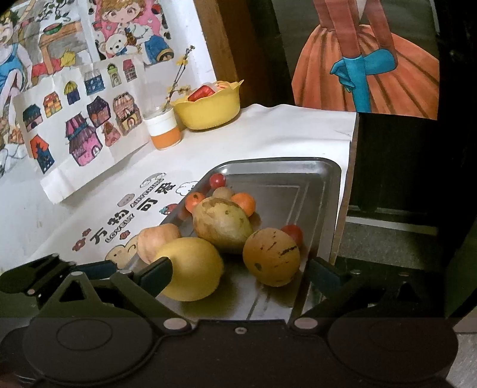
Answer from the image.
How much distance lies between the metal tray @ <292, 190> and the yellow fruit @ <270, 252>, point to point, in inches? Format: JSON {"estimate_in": 5.5}
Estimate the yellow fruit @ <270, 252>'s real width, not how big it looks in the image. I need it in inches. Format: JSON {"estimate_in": 1.8}
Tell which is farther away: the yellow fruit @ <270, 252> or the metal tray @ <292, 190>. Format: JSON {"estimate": "metal tray"}
